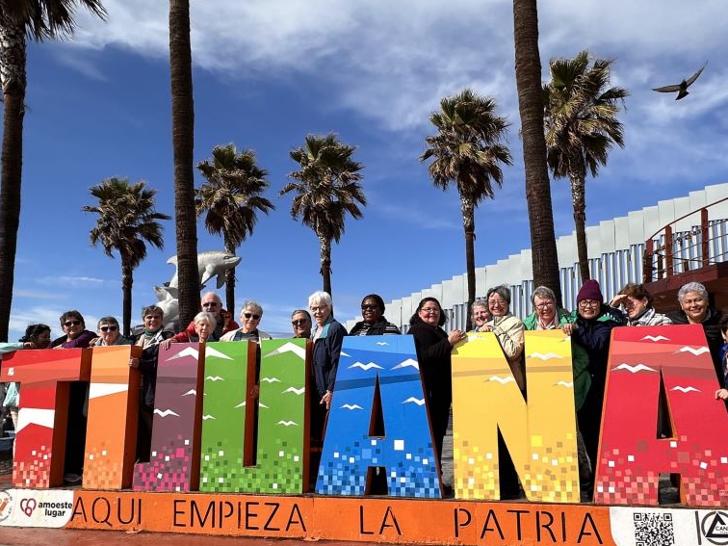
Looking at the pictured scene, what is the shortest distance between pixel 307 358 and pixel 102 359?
6.25ft

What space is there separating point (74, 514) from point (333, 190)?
68.3 ft

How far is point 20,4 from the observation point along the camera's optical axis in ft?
35.3

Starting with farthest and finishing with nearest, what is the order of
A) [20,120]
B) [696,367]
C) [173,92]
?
[20,120], [173,92], [696,367]

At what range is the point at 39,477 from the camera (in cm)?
495

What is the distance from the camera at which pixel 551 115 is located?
768 inches

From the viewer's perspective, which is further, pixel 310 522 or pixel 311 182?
pixel 311 182

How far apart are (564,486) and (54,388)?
4337mm

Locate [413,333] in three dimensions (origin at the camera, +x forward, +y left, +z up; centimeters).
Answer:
(443, -40, -48)

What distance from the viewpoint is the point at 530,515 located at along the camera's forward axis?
12.0ft

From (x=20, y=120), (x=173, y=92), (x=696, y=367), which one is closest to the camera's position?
(x=696, y=367)

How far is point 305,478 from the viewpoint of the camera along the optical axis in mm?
4277

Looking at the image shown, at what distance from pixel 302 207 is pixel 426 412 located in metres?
21.2

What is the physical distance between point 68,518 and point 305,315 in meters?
2.54

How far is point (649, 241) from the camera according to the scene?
12.7 m

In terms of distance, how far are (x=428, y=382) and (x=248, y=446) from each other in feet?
5.00

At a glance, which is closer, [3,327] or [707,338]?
[707,338]

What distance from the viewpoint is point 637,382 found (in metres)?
3.73

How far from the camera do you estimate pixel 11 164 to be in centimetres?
1059

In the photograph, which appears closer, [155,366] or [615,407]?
[615,407]

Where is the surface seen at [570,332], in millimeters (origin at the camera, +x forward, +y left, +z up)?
(4004, -1510, -436)

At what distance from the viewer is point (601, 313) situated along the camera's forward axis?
422 cm

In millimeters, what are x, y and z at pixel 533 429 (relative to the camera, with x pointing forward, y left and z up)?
(3865, -1192, -1106)
